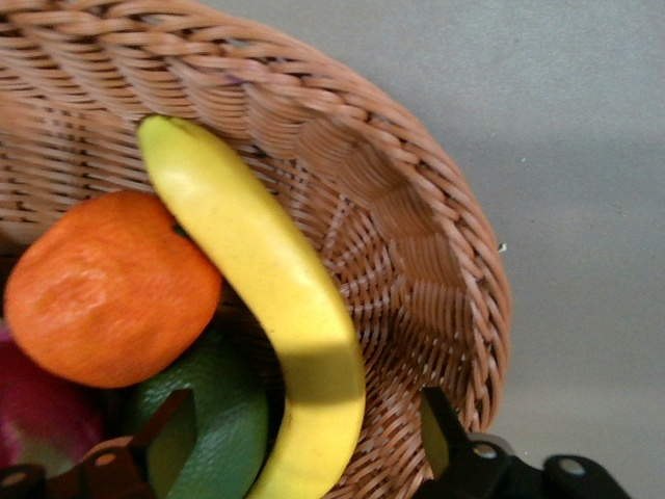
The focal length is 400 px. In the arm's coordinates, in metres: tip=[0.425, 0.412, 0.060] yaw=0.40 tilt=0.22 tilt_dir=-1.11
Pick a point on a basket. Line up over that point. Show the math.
Basket: at (389, 212)
Going straight down, the gripper lands at: (308, 393)
Offset right in the picture ≈ 0.036 m
Offset up in the picture ≈ 0.069 m
Picture right, in the arm's axes = (cos(yaw), sin(yaw)) = (cos(0.40), sin(0.40)) = (0.921, 0.389)
Picture up, in the arm's axes = (-sin(yaw), cos(yaw)) = (-0.389, 0.921)
Move = offset right × picture right + offset up × picture up = 0.036 × (0.921, 0.389) + 0.069 × (-0.389, 0.921) = (0.006, 0.078) m
Goal = tip + move = (0.425, 0.412) + (0.006, 0.078) = (0.431, 0.490) m
Length of the move = √(0.006² + 0.078²) = 0.078 m
Lined up before moving (within 0.02 m)? 0.078 ≥ 0.02, so no
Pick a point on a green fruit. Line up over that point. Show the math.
Green fruit: at (222, 467)
Going straight down, the gripper lands at: (308, 393)
Offset right in the picture ≈ -0.036 m
Offset up in the picture ≈ -0.029 m
Picture right, in the arm's axes = (cos(yaw), sin(yaw)) = (cos(0.40), sin(0.40)) = (0.921, 0.389)
Picture up, in the arm's axes = (-sin(yaw), cos(yaw)) = (-0.389, 0.921)
Move = offset right × picture right + offset up × picture up = -0.036 × (0.921, 0.389) + (-0.029) × (-0.389, 0.921) = (-0.022, -0.041) m
Goal = tip + move = (0.425, 0.412) + (-0.022, -0.041) = (0.403, 0.371) m
Length of the move = √((-0.022)² + (-0.041)²) = 0.047 m
Lined up before moving (within 0.02 m)? 0.047 ≥ 0.02, so no
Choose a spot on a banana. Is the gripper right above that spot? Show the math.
Banana: at (211, 191)
Going straight down, the gripper lands at: (308, 393)
Offset right in the picture ≈ -0.032 m
Offset up in the picture ≈ 0.084 m
Picture right, in the arm's axes = (cos(yaw), sin(yaw)) = (cos(0.40), sin(0.40)) = (0.921, 0.389)
Picture up, in the arm's axes = (-sin(yaw), cos(yaw)) = (-0.389, 0.921)
Move = offset right × picture right + offset up × picture up = -0.032 × (0.921, 0.389) + 0.084 × (-0.389, 0.921) = (-0.062, 0.065) m
Goal = tip + move = (0.425, 0.412) + (-0.062, 0.065) = (0.363, 0.477) m
Length of the move = √((-0.062)² + 0.065²) = 0.090 m
Lined up (within 0.02 m)? 0.090 ≥ 0.02, so no
